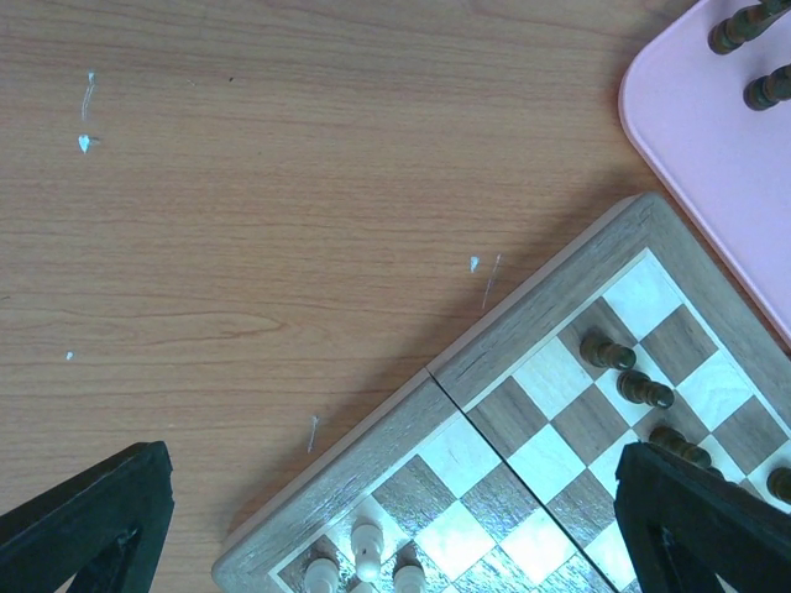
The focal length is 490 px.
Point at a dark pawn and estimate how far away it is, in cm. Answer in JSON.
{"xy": [635, 386], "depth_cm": 22.4}
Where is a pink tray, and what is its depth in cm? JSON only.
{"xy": [718, 153], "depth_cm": 25.8}
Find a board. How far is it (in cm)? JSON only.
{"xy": [482, 470], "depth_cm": 23.3}
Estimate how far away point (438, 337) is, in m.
0.255
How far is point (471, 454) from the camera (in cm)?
23.3
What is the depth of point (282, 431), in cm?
25.1
